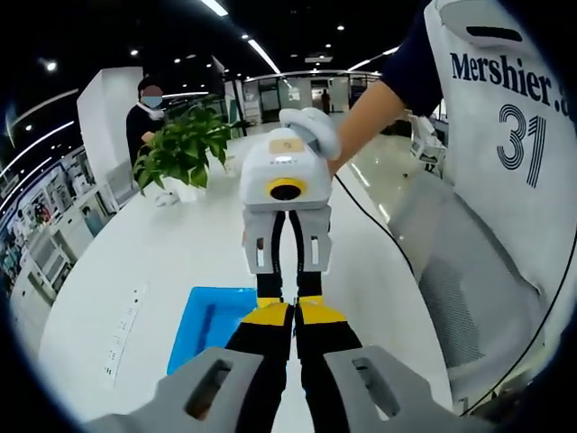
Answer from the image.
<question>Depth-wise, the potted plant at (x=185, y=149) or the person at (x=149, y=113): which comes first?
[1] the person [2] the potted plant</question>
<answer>2</answer>
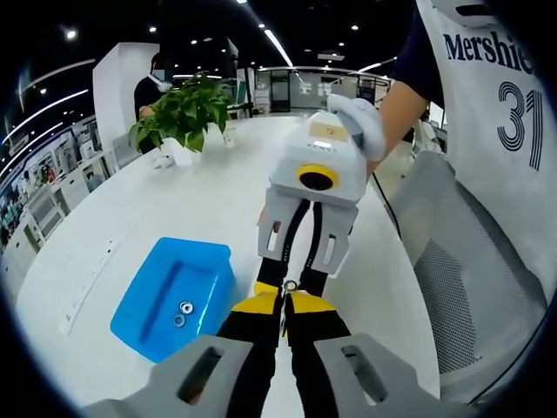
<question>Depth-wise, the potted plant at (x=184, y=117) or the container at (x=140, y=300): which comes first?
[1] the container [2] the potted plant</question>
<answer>1</answer>
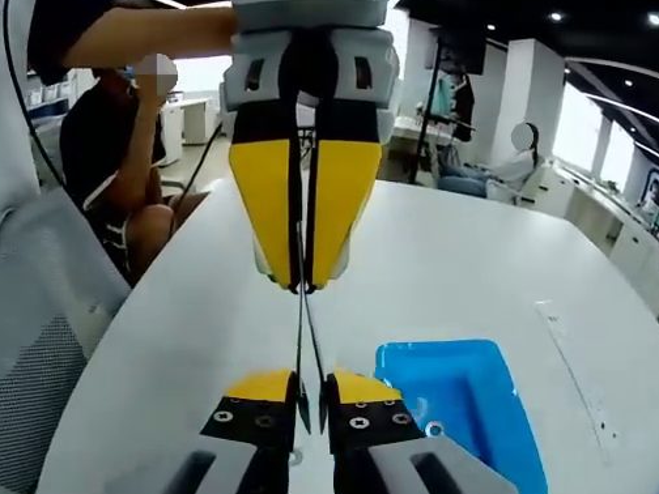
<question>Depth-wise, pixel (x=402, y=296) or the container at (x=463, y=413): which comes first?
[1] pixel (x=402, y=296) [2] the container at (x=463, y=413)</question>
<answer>2</answer>
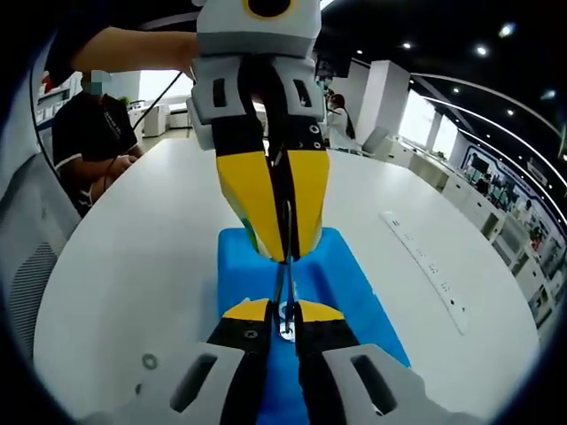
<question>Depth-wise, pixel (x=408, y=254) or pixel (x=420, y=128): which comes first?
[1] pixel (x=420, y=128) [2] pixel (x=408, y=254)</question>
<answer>2</answer>
